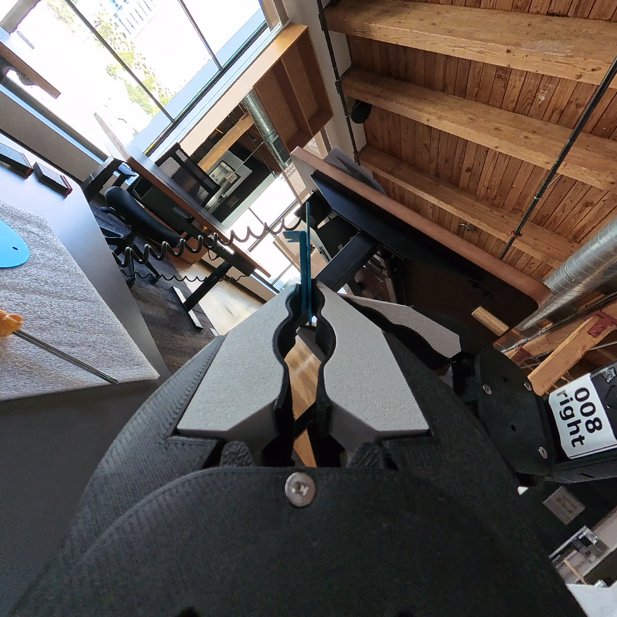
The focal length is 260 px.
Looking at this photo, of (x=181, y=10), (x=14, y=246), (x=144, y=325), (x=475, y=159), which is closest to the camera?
(x=14, y=246)

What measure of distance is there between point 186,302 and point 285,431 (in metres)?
2.242

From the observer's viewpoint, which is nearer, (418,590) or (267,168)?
(418,590)

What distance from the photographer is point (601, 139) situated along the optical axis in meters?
2.095

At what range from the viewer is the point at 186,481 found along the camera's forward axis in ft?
0.168

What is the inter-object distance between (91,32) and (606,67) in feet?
12.708

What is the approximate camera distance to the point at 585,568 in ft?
11.213

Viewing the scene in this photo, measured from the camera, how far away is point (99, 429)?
0.181 metres

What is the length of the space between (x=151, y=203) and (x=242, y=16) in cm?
299.9

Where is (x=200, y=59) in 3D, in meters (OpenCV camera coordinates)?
(-1.177, -2.699, 2.810)

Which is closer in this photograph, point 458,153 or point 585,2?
point 585,2

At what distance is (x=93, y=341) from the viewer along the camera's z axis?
0.233m

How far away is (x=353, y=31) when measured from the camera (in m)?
2.723

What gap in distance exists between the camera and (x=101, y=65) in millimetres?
2407

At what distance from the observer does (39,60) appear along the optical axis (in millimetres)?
2177

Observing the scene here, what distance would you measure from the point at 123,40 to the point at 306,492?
382.8 cm

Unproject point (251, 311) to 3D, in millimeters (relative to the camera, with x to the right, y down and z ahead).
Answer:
(-922, 44, 4206)
